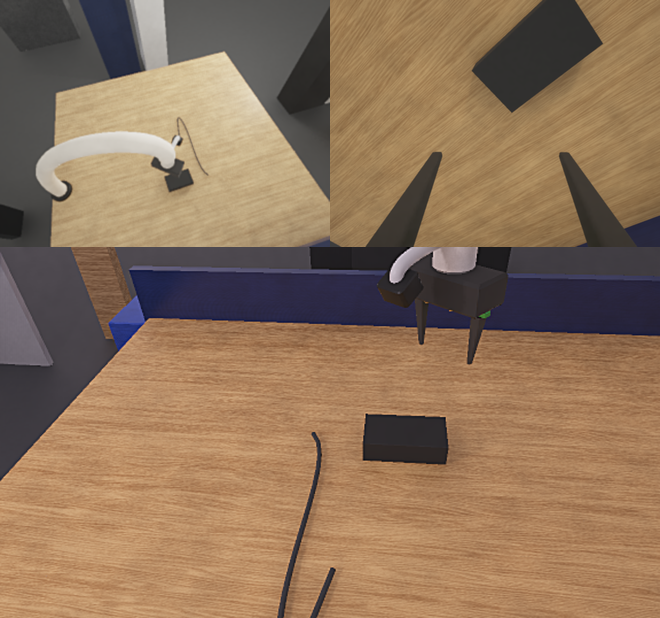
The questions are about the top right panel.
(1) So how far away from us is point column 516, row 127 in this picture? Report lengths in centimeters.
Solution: 29.2 centimeters.
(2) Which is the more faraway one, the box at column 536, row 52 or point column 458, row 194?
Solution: Point column 458, row 194.
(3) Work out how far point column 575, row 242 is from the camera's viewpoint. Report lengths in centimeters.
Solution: 41.0 centimeters.
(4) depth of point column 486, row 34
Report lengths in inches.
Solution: 9.3 inches.
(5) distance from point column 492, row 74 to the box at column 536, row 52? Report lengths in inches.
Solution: 2.0 inches.
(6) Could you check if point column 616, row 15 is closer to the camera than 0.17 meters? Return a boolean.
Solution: False
